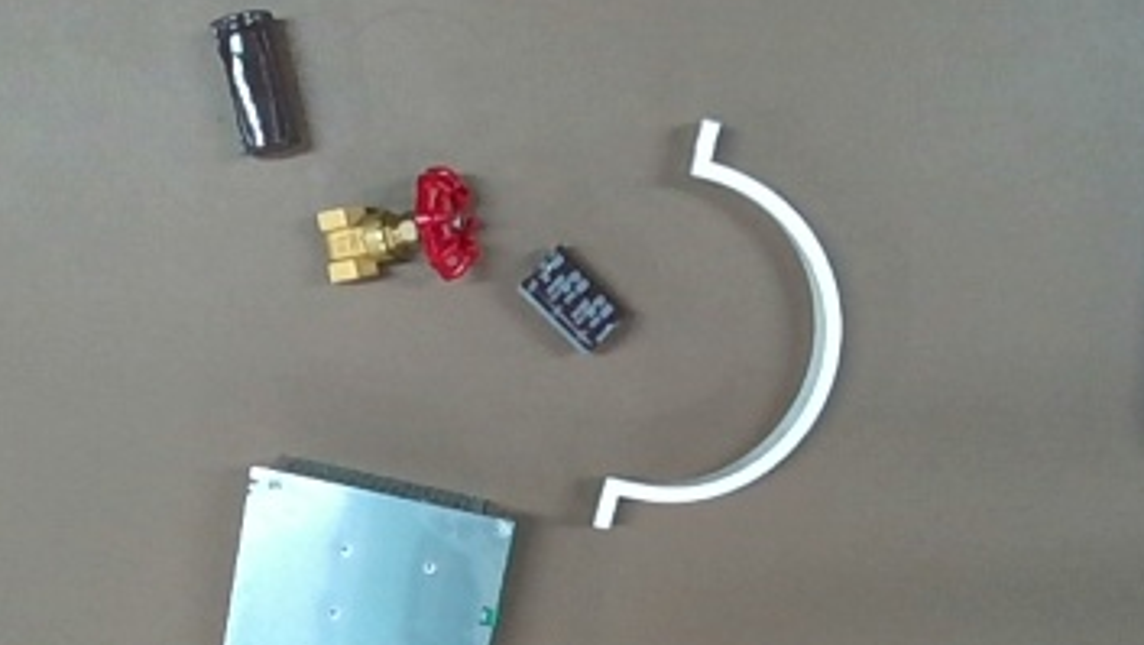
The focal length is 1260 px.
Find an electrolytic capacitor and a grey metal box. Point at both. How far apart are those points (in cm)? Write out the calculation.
Electrolytic capacitor: at (251, 34), depth ~ 57.6 cm
Grey metal box: at (367, 575), depth ~ 61.5 cm
Difference in the image plane ~ 25.6 cm
Depth difference = 61.5 - 57.6 = 3.9 cm
Distance = sqrt(difference in the image plane**2 + depth difference**2) = sqrt(25.6**2 + 3.9**2) = 25.9 cm
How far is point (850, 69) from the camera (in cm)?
58.3
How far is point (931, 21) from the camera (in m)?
0.576
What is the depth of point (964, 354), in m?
0.609
